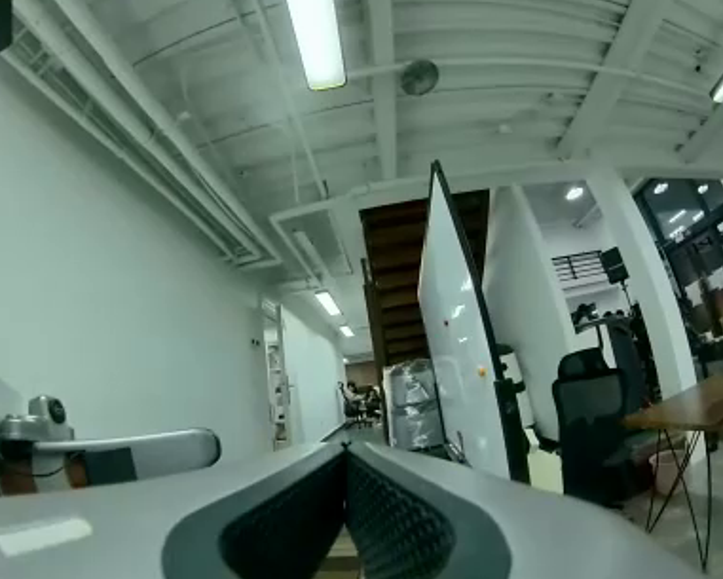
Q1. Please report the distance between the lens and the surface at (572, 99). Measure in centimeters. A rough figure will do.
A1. Looks like 172 cm.

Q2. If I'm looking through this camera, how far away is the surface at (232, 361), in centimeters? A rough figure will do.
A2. Estimated at 242 cm.

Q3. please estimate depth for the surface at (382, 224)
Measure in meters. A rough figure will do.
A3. It's about 2.78 m away.

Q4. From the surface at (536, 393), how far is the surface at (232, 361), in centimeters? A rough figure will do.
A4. I get 281 cm.

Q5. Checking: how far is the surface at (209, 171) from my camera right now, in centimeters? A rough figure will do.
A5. Around 158 cm.

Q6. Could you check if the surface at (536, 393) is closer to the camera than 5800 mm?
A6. yes

